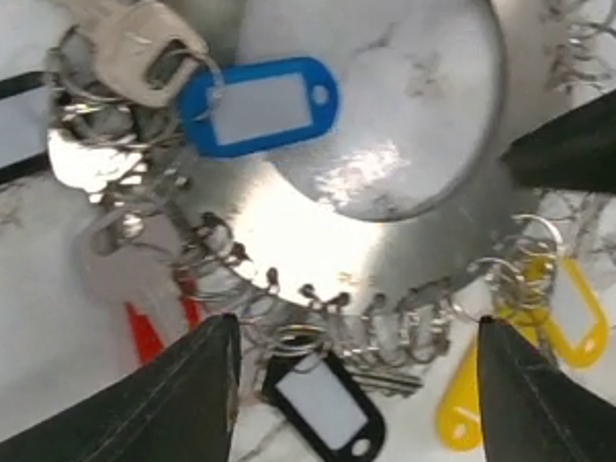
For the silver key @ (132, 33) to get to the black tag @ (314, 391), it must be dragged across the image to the right.
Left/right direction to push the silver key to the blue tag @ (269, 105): right.
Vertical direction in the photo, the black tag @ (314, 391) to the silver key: up.
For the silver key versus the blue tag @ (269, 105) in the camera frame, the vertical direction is up.
